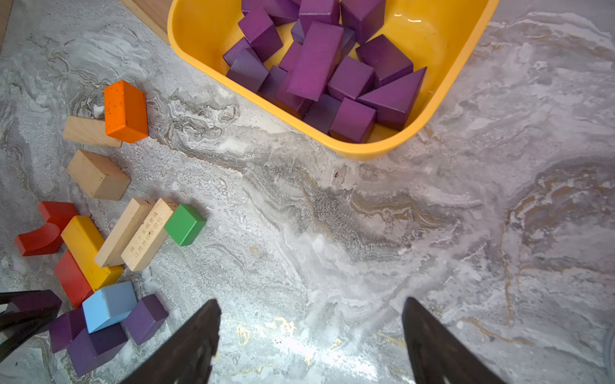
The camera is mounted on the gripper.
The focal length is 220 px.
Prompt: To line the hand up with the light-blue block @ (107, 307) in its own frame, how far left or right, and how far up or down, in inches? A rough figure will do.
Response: left by 8 in, then down by 4 in

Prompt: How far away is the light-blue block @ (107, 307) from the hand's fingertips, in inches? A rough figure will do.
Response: about 9 in

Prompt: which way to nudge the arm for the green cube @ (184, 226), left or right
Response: left

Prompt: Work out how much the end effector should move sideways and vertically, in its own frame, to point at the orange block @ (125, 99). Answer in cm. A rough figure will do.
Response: left by 22 cm, then up by 6 cm

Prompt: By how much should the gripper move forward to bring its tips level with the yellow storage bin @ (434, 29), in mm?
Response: about 174 mm

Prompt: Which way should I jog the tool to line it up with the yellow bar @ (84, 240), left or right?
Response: left

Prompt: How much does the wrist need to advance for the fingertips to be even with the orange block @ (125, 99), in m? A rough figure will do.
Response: about 0.20 m

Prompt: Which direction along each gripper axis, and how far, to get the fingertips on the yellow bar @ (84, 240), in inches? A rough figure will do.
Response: left by 10 in, then down by 3 in, then forward by 5 in

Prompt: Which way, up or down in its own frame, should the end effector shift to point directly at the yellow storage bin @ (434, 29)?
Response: up

